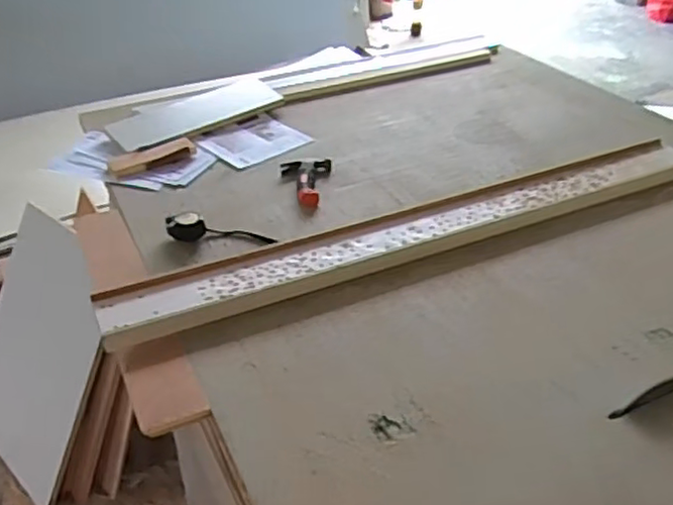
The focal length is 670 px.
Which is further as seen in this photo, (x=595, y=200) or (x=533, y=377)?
(x=595, y=200)

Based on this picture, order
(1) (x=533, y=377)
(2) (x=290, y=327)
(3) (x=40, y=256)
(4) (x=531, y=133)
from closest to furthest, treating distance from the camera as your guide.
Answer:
(1) (x=533, y=377), (2) (x=290, y=327), (4) (x=531, y=133), (3) (x=40, y=256)

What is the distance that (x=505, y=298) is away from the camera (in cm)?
102.5

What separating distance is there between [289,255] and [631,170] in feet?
2.286

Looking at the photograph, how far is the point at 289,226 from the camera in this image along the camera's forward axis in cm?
118.6

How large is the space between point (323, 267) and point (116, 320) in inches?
12.84

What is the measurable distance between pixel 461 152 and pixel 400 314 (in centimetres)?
54.2

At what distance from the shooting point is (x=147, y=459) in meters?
1.687

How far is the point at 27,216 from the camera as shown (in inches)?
67.10

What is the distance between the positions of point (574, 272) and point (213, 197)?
650 millimetres

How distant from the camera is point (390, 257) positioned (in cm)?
110.2

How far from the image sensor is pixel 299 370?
0.912 metres

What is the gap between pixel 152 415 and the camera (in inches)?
32.85

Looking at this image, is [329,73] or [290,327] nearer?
[290,327]

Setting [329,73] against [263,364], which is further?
[329,73]

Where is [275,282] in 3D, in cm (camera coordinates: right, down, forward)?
(-9.4, 4.6, 104.1)

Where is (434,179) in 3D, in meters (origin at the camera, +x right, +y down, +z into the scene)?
(0.192, -0.144, 1.335)

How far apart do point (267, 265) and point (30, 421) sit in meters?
1.028

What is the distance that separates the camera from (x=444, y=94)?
1.652 metres

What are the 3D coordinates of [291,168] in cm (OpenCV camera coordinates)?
(-9.1, -16.9, 134.6)

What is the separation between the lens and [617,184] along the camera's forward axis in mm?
1277

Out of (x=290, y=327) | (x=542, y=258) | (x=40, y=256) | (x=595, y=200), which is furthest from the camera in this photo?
(x=40, y=256)

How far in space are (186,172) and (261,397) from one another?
62.4cm
